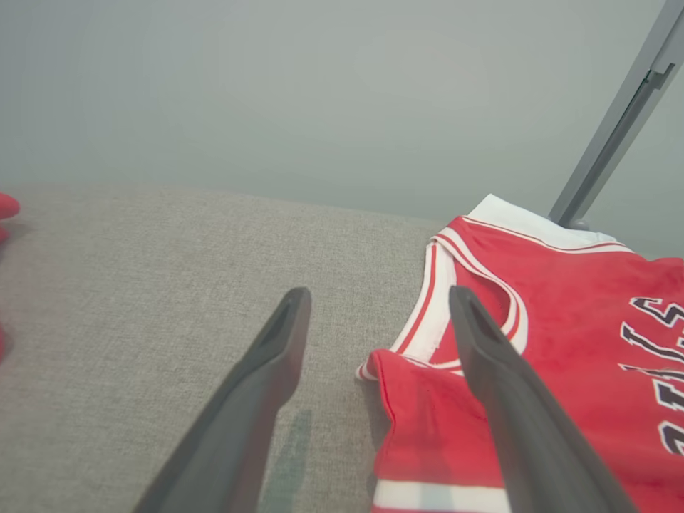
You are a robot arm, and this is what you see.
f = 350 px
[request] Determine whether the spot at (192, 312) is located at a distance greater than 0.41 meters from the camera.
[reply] no
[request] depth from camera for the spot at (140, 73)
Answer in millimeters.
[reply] I'd estimate 487 millimeters.
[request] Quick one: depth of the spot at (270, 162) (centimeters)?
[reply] I'd say 55.1 centimeters.
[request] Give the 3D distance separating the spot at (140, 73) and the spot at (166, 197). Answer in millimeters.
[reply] Around 294 millimeters, point to point.
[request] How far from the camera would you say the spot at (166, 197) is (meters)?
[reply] I'd say 0.300 meters.
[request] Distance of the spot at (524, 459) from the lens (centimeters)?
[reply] Depth: 5.6 centimeters.
